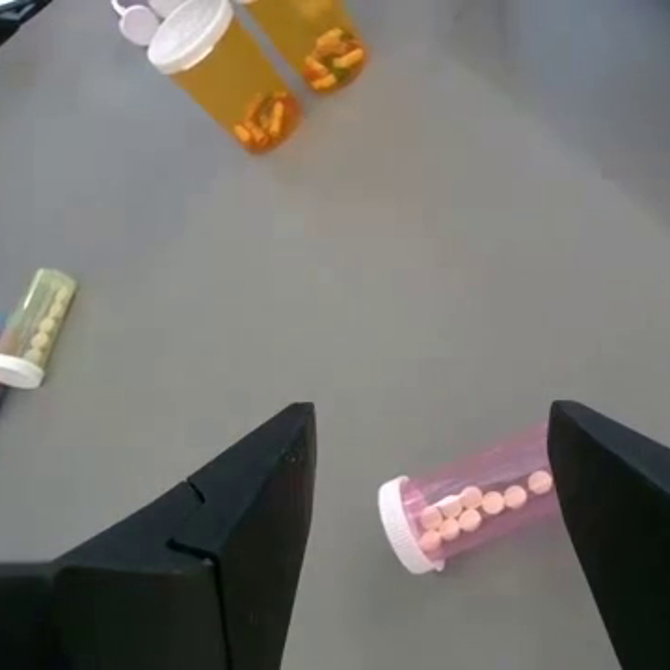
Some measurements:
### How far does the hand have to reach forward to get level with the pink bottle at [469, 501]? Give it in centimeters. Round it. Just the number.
5

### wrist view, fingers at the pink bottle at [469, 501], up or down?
down

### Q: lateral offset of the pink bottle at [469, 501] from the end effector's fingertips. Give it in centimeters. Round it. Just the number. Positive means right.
1

